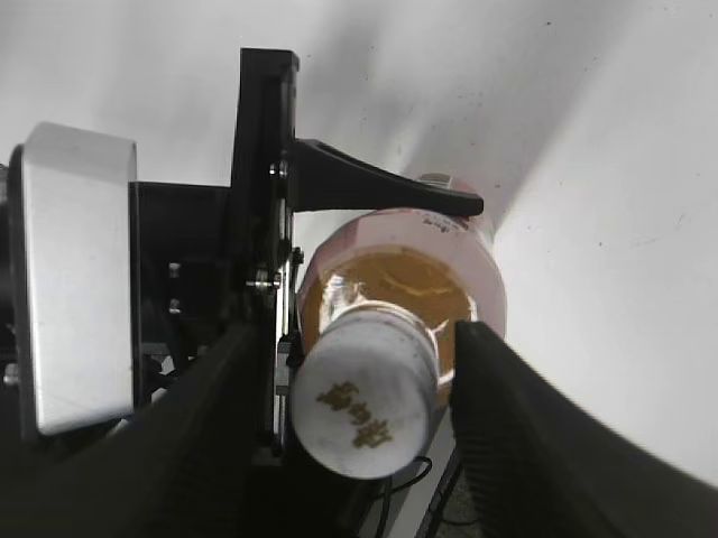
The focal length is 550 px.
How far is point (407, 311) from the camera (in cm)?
13.8
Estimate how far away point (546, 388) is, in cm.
9.0
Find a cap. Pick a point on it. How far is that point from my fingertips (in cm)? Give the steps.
Where the fingertips would meet: pixel (356, 363), depth ~ 12.1 cm
Cap: pixel (365, 405), depth ~ 10.7 cm
Ahead = object depth - fingertip depth = 10.7 - 12.1 = -1.4 cm
Right of the fingertips ~ 0.2 cm
Down from the fingertips ~ 0.5 cm
Straight-line distance = sqrt(ahead**2 + right**2 + down**2) = sqrt((-1.4)**2 + 0.2**2 + 0.5**2) = 1.5 cm
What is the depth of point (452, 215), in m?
0.195
